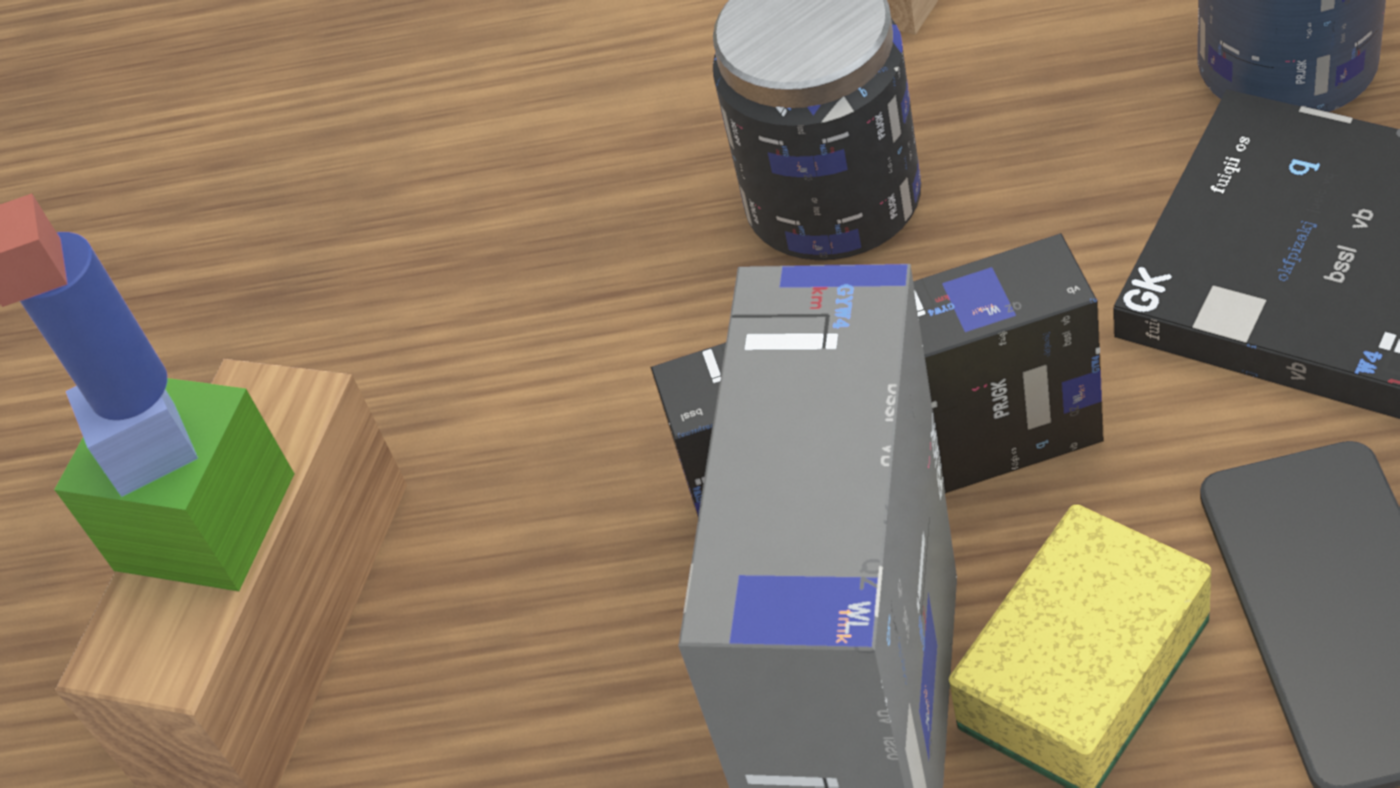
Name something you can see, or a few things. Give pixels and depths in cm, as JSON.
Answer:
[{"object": "block", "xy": [193, 501], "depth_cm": 75.0}, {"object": "box", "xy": [823, 539], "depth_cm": 62.1}]

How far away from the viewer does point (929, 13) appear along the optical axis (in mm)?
1032

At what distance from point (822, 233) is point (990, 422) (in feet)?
0.464

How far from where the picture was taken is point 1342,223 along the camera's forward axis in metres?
0.880

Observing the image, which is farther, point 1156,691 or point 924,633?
point 1156,691

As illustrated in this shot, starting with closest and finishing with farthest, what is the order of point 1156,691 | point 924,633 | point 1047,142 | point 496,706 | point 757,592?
point 757,592 < point 924,633 < point 1156,691 < point 496,706 < point 1047,142

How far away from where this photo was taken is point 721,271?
954 mm

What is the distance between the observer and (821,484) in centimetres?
63.3

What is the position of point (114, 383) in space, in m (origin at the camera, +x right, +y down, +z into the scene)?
(-0.203, -0.004, 0.720)

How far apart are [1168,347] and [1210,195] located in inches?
2.95

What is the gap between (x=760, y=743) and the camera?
2.135ft

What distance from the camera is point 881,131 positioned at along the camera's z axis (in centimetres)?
89.0

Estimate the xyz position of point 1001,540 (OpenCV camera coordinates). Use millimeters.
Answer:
(122, 59, 839)

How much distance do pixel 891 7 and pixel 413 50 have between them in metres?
0.253

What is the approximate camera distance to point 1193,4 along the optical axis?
1.005 m

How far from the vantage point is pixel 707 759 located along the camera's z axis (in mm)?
802

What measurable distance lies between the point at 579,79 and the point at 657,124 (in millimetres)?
57

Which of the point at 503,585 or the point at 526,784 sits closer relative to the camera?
the point at 526,784
